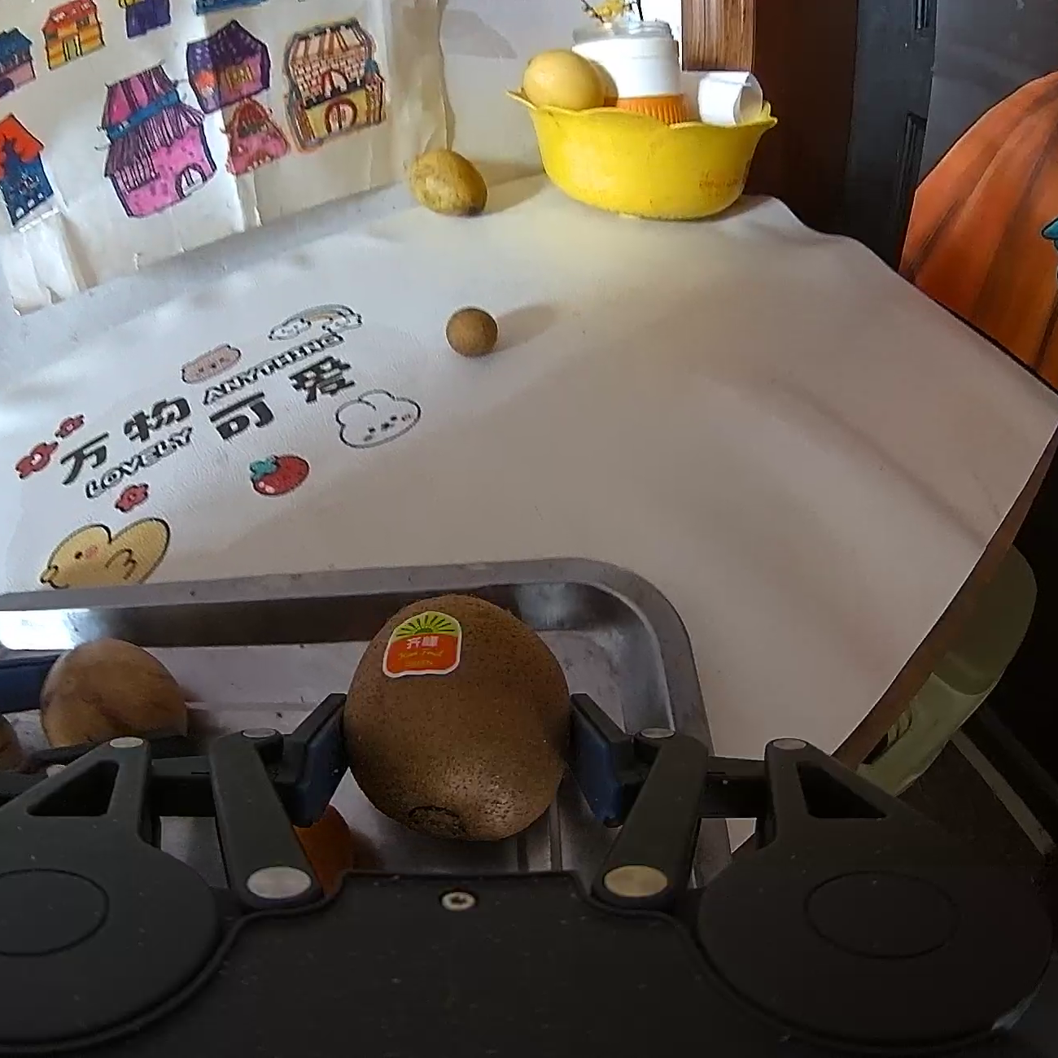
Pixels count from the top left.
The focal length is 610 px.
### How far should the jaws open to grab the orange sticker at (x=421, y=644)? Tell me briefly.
Somewhere near 16 mm.

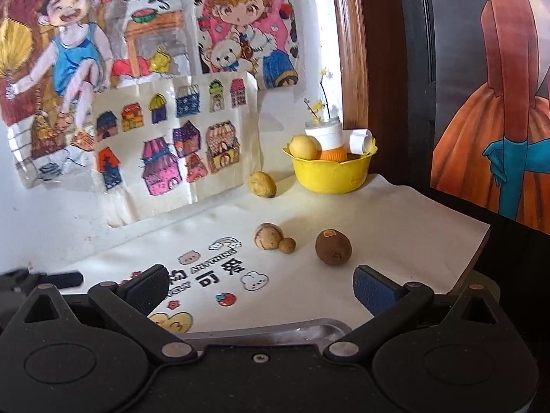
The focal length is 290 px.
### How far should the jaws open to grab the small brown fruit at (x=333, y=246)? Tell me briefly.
Somewhere near 61 mm.

